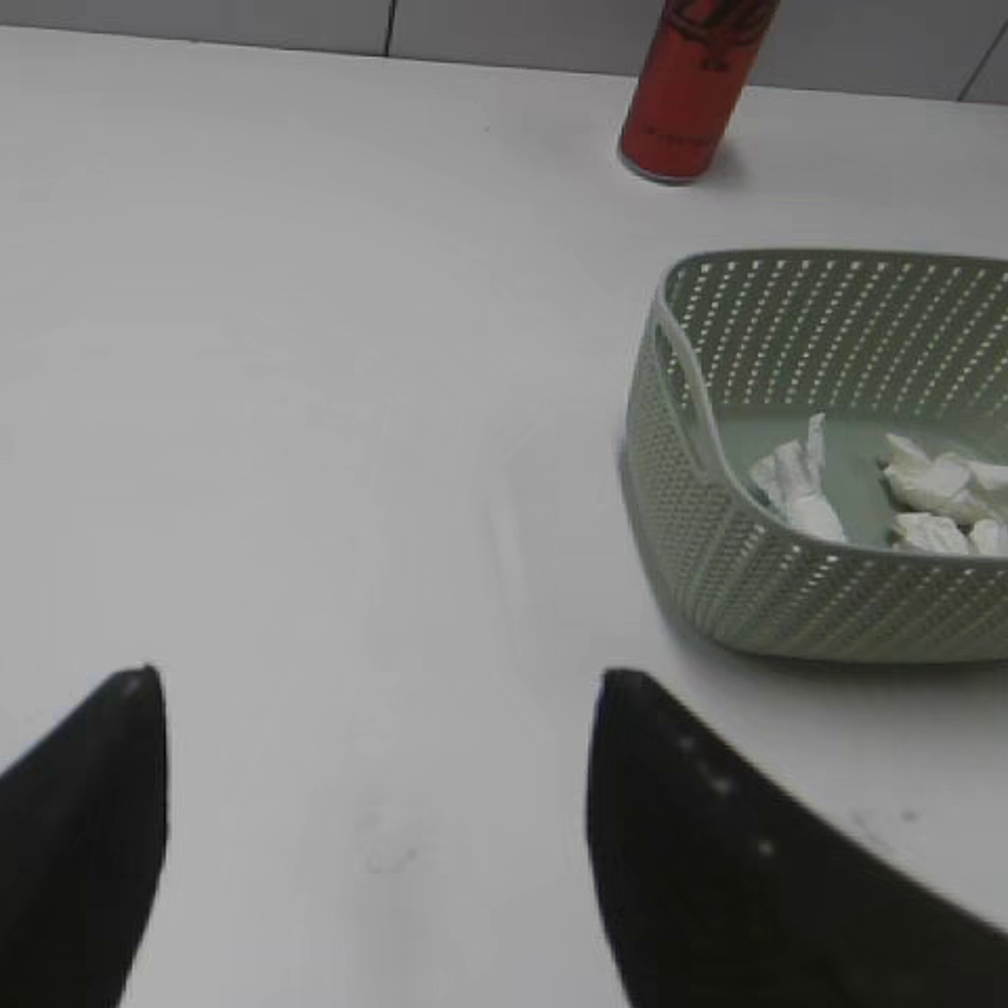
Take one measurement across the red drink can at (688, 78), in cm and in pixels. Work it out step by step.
Actual size ~ 5.0 cm
Opposite edges: (646, 61), (735, 98)
Size in pixels = sqrt((735 - 646)**2 + (98 - 61)**2) = 96 px
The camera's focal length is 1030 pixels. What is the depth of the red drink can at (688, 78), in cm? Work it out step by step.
Distance = focal length * actual size / size in pixels = 1030 * 5.0 / 96 = 53.6 cm
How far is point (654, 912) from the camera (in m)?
0.096
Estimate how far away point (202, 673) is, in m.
0.373
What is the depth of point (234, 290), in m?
0.500
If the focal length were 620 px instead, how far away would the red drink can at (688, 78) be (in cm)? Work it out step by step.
Distance = focal length * actual size / size in pixels = 620 * 5.0 / 96 = 32.3 cm
